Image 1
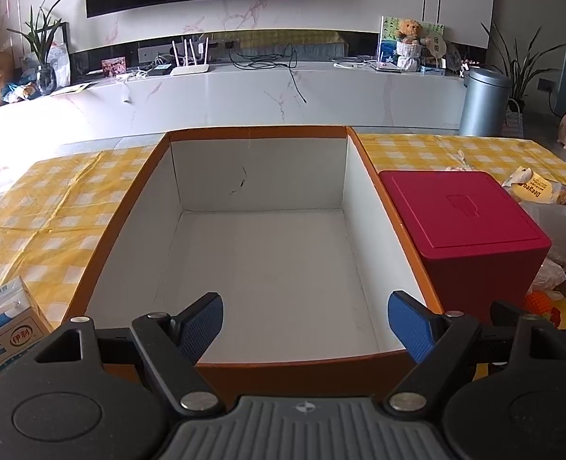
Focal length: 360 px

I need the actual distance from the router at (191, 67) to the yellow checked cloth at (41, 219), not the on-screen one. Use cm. 147
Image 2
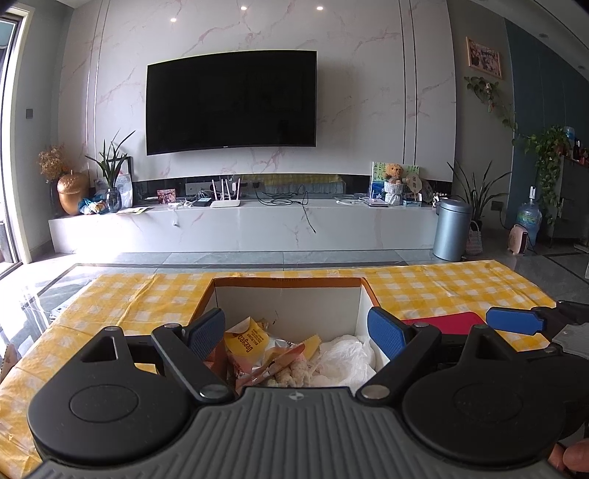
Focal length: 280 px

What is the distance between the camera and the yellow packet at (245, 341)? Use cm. 31
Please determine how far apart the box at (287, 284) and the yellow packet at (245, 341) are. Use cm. 10
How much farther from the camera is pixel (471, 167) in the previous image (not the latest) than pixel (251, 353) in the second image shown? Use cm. 26
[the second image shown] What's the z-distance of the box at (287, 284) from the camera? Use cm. 37
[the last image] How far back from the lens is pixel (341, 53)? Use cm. 158
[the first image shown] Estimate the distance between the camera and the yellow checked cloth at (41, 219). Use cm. 44
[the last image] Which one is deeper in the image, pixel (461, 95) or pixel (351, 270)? pixel (461, 95)
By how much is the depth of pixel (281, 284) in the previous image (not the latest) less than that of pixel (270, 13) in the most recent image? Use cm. 110
